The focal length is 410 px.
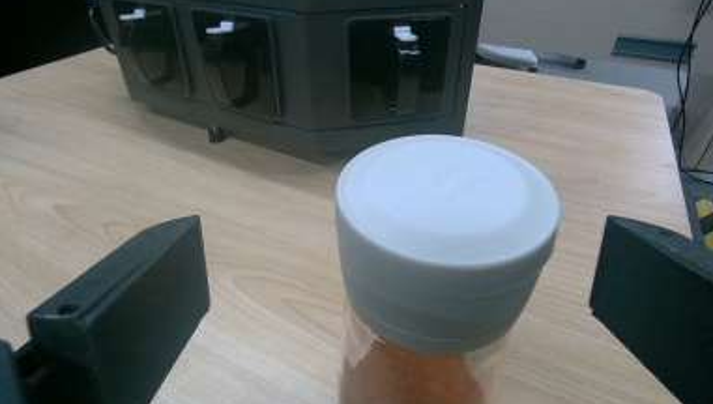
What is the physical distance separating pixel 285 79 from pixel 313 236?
0.14 metres

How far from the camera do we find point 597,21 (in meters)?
1.39

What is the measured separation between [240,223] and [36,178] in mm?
212

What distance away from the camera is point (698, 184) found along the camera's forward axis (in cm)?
137.5

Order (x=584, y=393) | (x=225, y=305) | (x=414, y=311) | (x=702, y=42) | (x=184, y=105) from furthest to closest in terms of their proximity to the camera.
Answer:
(x=702, y=42) > (x=184, y=105) > (x=225, y=305) > (x=584, y=393) > (x=414, y=311)

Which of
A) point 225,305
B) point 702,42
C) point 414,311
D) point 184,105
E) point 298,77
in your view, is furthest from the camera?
point 702,42

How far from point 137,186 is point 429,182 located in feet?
1.10

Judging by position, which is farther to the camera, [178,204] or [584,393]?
[178,204]

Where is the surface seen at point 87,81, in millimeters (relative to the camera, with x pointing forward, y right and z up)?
(580, -383, 172)

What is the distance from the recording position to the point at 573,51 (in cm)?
148.3

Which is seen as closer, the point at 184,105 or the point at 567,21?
the point at 184,105

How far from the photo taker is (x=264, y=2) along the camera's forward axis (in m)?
0.32

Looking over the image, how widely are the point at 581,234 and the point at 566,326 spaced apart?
9.3 cm

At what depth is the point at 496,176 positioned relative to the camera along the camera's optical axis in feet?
0.38

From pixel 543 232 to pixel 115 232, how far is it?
320mm

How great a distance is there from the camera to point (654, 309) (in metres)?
0.08

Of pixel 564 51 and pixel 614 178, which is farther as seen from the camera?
pixel 564 51

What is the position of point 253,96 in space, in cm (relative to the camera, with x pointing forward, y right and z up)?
(37.5, -9.4, 9.7)

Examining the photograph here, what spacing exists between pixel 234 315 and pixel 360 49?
0.22 m

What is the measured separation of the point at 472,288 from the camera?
0.10 meters

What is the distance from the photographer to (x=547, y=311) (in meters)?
0.25

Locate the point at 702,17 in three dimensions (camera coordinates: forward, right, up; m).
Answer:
(1.242, 1.077, 0.574)

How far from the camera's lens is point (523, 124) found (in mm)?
454
